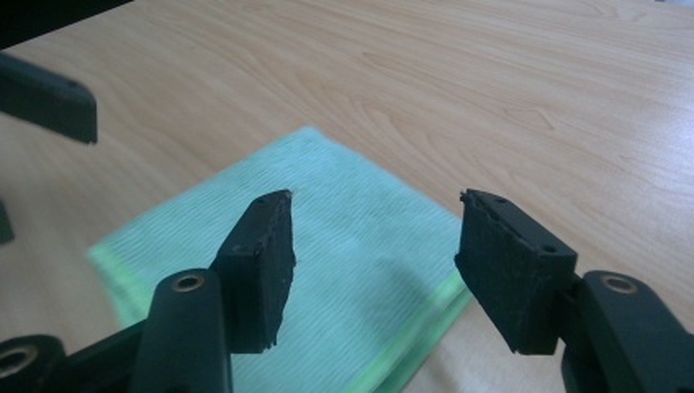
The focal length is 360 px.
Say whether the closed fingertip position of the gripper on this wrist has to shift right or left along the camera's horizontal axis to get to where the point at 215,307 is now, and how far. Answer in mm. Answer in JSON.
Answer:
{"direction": "left", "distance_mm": 31}

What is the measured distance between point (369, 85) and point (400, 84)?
0.02m

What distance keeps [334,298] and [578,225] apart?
12.2 cm

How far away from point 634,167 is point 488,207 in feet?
0.51

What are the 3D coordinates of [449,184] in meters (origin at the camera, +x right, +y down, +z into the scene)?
(0.056, -0.007, 0.192)

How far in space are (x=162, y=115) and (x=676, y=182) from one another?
318 mm

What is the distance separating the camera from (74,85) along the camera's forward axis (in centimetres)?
13.4

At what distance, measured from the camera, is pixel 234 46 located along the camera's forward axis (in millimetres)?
325

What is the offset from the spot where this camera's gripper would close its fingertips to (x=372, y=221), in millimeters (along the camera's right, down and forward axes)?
(3, 3, 45)

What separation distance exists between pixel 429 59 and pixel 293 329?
0.762 ft

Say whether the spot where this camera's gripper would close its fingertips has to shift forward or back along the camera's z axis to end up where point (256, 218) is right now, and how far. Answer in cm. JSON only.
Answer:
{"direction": "back", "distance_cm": 3.2}

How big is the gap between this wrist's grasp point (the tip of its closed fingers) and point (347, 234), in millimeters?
44

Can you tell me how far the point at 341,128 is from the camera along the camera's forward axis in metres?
0.23

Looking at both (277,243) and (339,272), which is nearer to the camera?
(277,243)

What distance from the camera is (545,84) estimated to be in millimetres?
244

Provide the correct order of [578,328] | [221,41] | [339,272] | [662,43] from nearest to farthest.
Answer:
[578,328]
[339,272]
[662,43]
[221,41]

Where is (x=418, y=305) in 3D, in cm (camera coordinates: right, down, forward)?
(2.7, 4.0, 13.1)

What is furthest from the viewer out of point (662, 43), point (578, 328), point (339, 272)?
point (662, 43)

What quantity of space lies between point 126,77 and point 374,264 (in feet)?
0.95

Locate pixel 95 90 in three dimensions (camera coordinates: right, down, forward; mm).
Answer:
(-209, -89, 294)

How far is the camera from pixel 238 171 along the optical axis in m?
0.18

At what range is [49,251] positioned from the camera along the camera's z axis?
188 millimetres

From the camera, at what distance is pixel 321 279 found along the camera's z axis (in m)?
0.14

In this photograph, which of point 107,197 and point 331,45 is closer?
point 107,197

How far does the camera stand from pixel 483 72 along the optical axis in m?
0.26

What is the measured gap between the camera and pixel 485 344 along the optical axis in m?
0.14

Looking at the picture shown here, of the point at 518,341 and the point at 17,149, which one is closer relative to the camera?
the point at 518,341
